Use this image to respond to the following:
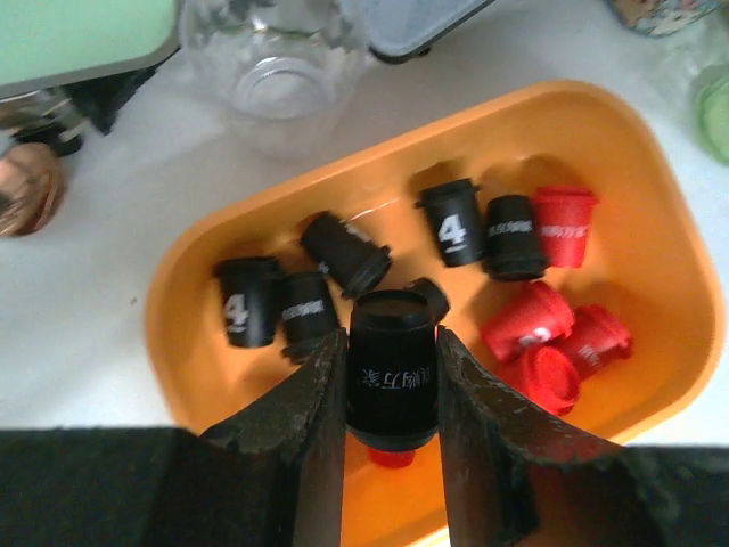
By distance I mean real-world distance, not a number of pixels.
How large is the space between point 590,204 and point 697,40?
0.152m

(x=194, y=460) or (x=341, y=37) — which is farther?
(x=341, y=37)

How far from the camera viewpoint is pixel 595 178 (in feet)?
0.802

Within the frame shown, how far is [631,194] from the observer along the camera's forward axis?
22.8cm

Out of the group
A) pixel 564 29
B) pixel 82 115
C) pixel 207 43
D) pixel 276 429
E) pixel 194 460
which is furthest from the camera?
pixel 564 29

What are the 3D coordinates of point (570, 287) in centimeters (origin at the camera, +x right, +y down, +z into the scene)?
(11.9, 0.7, 26.0)

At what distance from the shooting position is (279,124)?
18.0cm

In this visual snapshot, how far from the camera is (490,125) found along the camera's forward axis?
0.211 m

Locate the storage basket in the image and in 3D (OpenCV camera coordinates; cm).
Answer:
(656, 268), at (15.1, -0.4, 22.9)

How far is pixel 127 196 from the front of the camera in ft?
0.771

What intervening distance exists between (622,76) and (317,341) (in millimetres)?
247

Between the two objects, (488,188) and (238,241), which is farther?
(488,188)

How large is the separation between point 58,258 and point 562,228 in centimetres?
26.4

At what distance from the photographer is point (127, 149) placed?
236 millimetres

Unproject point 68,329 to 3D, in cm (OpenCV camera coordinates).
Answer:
(-15.4, 2.8, 22.9)

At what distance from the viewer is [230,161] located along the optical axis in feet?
0.794

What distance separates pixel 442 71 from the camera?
0.260m

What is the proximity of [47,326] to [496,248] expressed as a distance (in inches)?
9.28
